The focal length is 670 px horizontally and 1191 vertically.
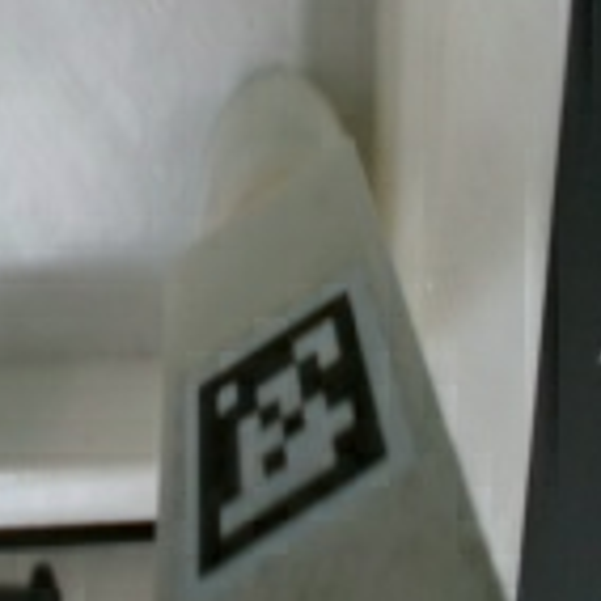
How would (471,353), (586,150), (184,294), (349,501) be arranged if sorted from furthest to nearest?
(586,150) → (471,353) → (184,294) → (349,501)

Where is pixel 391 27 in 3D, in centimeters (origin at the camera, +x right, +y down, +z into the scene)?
(1.6, -2.7, 11.5)

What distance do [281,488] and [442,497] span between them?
17 mm

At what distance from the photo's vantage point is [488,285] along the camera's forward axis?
117 mm

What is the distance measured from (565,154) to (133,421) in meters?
0.10

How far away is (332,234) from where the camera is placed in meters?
0.09

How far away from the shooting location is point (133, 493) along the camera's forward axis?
0.436 feet

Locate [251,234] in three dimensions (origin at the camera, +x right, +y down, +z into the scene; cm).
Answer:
(-0.7, -0.5, 9.7)

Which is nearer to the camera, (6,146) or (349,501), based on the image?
(349,501)

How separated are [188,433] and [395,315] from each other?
0.085ft

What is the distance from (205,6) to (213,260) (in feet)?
0.14

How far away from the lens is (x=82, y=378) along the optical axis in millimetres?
144

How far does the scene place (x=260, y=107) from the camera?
0.422 ft

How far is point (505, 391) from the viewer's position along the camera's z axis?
122 mm

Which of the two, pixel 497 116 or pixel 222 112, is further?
pixel 222 112

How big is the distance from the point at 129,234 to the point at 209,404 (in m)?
0.06

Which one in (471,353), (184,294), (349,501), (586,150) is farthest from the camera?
(586,150)

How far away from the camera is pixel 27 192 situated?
13.6 cm

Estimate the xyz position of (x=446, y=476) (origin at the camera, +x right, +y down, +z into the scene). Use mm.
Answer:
(14, 9, 63)

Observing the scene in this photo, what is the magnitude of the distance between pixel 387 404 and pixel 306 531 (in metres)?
0.01

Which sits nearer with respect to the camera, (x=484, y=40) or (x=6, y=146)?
(x=484, y=40)

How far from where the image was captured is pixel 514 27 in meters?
0.11

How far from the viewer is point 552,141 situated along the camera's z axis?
0.365 feet
